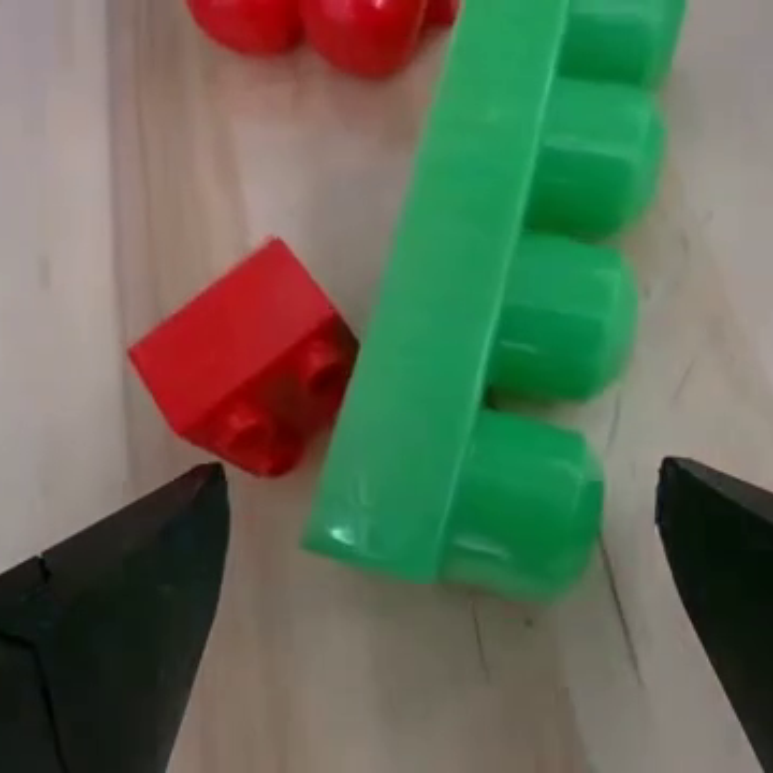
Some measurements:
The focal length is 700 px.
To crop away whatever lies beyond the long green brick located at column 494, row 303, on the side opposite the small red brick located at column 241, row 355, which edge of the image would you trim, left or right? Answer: Right
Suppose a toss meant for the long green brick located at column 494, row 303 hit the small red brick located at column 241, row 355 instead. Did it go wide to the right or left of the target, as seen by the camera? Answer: Left
